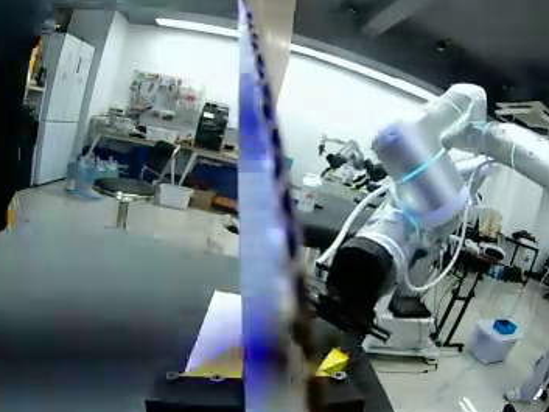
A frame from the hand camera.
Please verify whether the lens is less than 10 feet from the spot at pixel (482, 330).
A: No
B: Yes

B

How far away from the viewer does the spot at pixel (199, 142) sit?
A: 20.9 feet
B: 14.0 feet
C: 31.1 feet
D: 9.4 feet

B

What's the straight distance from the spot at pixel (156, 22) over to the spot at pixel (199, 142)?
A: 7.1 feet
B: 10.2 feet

A

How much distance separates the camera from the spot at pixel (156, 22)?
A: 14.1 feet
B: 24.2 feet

A

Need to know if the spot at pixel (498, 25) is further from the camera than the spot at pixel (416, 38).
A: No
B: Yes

A

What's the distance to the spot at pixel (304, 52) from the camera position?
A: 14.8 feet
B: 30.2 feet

A

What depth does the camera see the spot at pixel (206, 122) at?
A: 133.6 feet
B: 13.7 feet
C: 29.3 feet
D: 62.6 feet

B

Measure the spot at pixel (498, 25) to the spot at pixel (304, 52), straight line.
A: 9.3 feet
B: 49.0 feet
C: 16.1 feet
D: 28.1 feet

A

